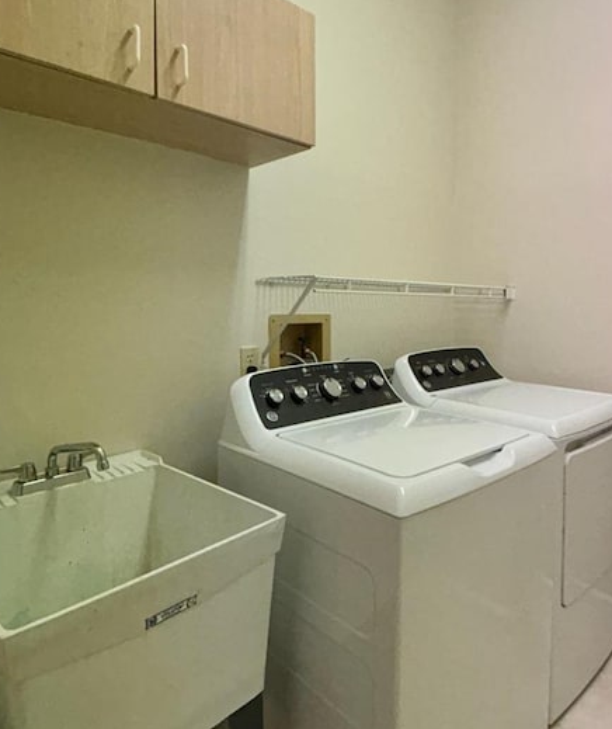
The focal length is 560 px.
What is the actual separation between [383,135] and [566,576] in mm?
1739

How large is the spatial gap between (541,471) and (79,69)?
4.28 ft

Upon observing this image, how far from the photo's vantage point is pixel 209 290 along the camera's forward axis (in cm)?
173

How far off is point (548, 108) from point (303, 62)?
1.31 metres

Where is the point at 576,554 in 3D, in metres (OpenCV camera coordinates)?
(0.81, 0.57, 1.60)

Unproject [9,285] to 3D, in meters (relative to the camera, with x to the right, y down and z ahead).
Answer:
(-0.69, -0.18, 1.38)

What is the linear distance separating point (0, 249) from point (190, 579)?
908 millimetres

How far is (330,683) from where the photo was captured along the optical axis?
3.74 ft

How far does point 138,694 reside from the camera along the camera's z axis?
925mm

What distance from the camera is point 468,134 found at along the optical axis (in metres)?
2.59

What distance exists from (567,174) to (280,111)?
1.39 meters

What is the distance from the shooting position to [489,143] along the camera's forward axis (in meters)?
2.51

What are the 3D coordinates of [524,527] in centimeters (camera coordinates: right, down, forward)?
(51, 38, 126)

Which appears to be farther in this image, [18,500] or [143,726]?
[18,500]

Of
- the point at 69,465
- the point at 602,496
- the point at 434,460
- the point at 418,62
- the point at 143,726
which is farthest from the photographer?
the point at 418,62

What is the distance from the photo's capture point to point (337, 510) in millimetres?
1100

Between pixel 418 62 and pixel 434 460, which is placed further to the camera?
pixel 418 62

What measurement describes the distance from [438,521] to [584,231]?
1.67 meters

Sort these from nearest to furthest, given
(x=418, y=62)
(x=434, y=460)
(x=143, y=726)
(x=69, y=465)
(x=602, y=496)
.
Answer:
(x=143, y=726) < (x=434, y=460) < (x=69, y=465) < (x=602, y=496) < (x=418, y=62)

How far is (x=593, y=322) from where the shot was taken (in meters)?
2.19

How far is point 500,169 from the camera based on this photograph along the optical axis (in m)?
2.47

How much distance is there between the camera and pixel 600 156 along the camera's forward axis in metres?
2.15

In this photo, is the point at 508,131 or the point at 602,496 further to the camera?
the point at 508,131
